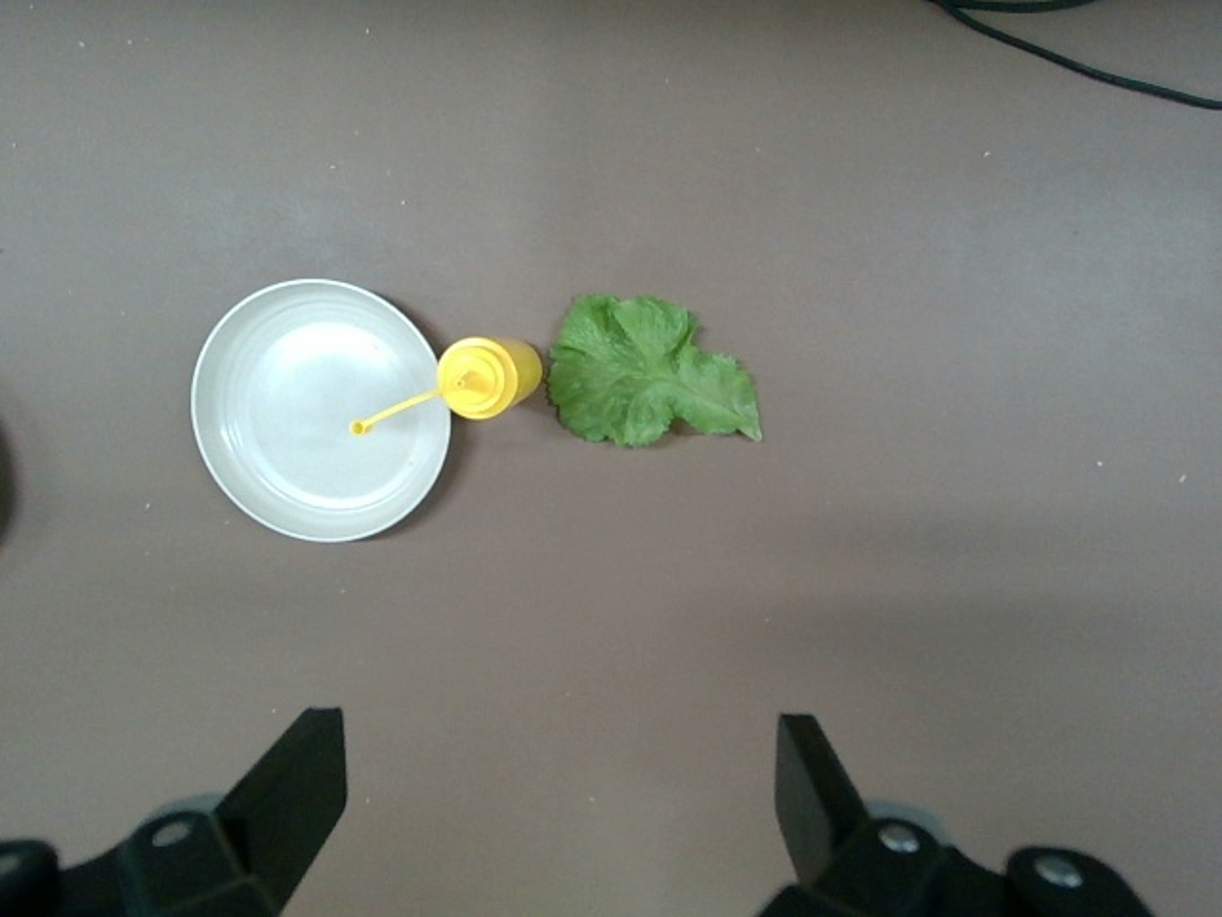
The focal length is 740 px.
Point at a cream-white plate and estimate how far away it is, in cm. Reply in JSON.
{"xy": [312, 354], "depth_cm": 56.6}
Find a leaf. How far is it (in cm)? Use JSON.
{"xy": [631, 373], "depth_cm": 55.6}
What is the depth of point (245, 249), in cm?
56.1
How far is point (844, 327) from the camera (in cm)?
55.6
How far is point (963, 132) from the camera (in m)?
0.532
